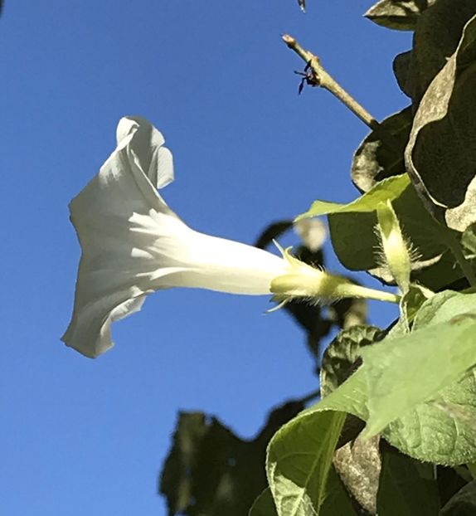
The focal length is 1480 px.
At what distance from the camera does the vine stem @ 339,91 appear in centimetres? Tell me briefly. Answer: Close to 33 centimetres.
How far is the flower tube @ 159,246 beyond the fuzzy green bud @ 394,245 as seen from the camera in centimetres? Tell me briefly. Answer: Roughly 5 centimetres.
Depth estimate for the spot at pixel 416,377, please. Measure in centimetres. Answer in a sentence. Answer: The depth is 20 centimetres.
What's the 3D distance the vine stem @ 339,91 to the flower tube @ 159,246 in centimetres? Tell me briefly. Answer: Roughly 5 centimetres.
